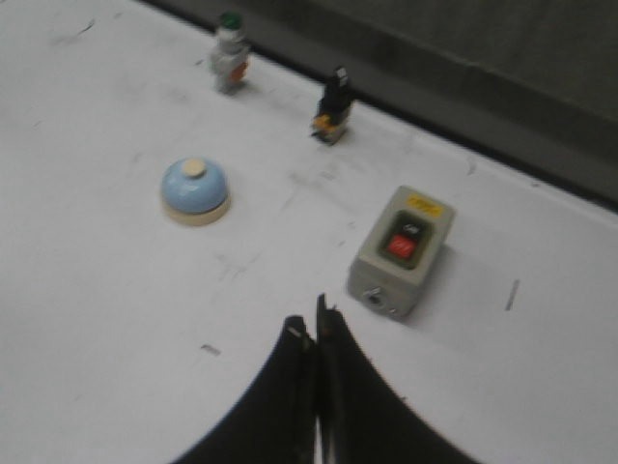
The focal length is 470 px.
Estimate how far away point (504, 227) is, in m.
0.472
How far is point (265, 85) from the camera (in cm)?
57.2
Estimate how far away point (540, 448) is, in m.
0.336
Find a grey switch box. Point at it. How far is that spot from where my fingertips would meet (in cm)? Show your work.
Where the fingertips would meet: at (318, 351), depth ≈ 11.7 cm
Grey switch box: at (393, 261), depth ≈ 36.0 cm
Forward = object depth − fingertip depth = 36.0 − 11.7 = 24.3 cm
Right of the fingertips ≈ 6.3 cm
Down from the fingertips ≈ -0.1 cm
Straight-line distance = √(forward² + right² + down²) = √(24.3² + 6.3² + (-0.1)²) = 25.1 cm
